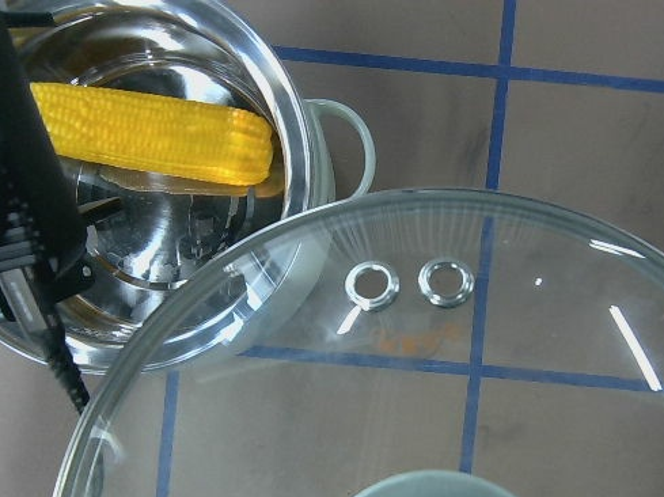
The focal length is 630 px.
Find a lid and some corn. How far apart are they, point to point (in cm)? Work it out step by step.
Lid: at (499, 338), depth ≈ 49.7 cm
Corn: at (116, 128), depth ≈ 40.3 cm
Offset across the image ≈ 29.7 cm
Depth offset = 49.7 − 40.3 = 9.4 cm
Distance = √(offset across the image² + depth offset²) = √(29.7² + 9.4²) = 31.2 cm
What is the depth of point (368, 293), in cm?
24.0
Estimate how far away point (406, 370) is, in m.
0.494
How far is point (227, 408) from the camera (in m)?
0.444
